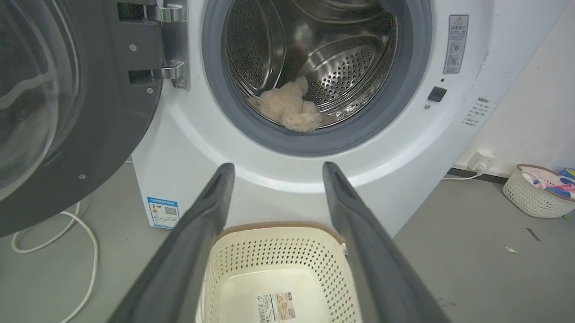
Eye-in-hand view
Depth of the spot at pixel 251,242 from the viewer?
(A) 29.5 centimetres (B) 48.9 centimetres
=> B
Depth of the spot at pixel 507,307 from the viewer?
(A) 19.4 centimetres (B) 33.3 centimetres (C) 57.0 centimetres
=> C
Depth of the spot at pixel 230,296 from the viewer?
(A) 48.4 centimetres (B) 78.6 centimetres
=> A
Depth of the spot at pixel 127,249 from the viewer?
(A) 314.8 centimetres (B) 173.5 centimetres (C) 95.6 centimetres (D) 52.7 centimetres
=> D
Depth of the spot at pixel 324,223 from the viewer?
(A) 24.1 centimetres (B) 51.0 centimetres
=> B
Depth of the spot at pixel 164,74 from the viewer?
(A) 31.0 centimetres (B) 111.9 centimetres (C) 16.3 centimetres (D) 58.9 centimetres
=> A
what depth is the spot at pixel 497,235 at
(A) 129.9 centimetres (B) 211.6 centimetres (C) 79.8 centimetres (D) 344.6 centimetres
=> C
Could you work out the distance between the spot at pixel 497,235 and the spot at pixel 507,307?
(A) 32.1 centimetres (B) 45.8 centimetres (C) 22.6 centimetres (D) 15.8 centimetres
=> A
